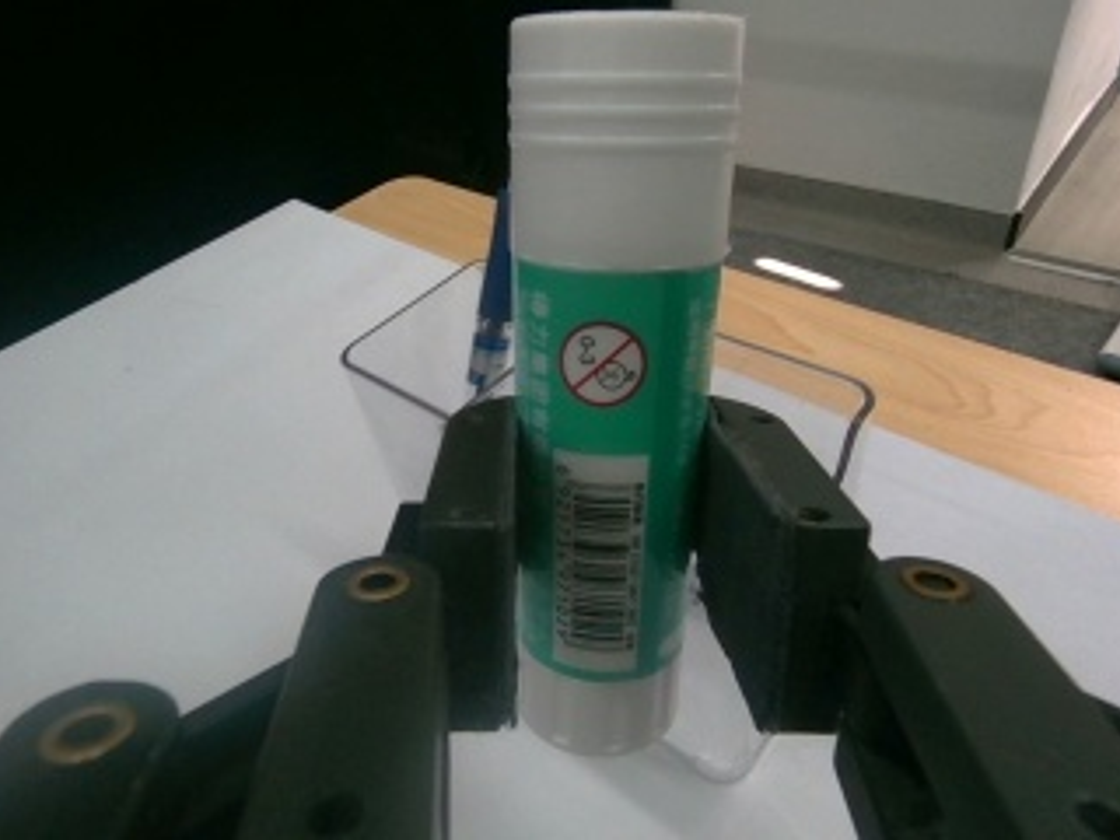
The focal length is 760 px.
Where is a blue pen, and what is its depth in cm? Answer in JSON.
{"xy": [495, 316], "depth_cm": 23.0}
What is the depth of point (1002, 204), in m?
1.424
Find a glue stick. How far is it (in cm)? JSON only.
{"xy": [628, 78], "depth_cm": 7.3}
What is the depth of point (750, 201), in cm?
174.1
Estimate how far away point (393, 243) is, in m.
0.474
